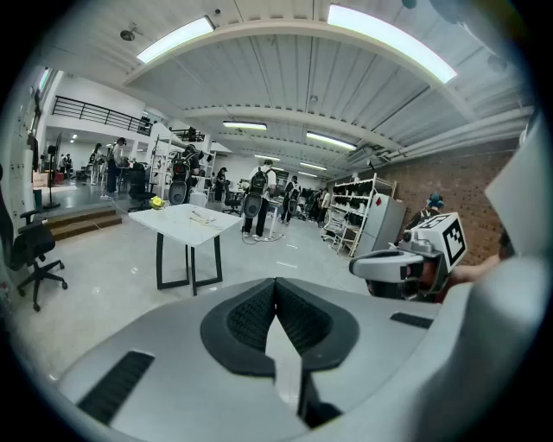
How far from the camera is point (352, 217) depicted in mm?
3255

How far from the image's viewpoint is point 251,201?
2.249m

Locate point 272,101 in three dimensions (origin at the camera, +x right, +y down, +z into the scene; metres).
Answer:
(-0.058, -2.403, 2.161)

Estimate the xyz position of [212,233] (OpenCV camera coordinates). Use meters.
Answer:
(-0.404, 0.103, 0.781)

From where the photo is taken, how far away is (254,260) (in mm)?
1902

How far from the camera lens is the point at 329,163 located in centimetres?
482.6

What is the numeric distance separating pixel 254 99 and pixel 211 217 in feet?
9.047

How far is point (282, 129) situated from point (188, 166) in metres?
2.815

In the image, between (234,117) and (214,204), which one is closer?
(234,117)

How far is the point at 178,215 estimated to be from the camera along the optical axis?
3.034 ft

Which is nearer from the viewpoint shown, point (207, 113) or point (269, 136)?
point (207, 113)

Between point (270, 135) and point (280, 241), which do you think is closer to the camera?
point (280, 241)

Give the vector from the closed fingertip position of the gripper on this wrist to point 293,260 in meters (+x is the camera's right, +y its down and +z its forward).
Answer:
(0.300, 0.686, 2.060)

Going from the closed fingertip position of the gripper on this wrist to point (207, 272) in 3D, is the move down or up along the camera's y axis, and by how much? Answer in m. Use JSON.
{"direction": "down", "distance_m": 0.605}

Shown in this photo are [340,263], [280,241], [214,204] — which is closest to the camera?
[340,263]

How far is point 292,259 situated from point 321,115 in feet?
9.877

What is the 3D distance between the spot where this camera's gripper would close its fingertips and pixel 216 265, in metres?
1.355

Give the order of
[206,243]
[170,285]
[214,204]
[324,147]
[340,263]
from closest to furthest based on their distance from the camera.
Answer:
1. [170,285]
2. [206,243]
3. [340,263]
4. [324,147]
5. [214,204]

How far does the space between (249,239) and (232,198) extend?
2235 millimetres

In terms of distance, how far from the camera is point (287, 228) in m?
3.957

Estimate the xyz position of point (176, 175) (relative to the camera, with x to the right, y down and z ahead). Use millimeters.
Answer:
(-1776, -755, 1959)

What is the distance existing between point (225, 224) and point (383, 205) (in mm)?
2755

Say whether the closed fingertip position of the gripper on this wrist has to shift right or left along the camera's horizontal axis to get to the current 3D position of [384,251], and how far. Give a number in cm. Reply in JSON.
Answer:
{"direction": "right", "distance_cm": 18.1}

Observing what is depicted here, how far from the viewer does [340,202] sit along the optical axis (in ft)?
14.204

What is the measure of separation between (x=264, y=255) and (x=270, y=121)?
334.8cm

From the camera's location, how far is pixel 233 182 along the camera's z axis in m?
5.188

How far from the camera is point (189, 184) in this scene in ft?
7.275
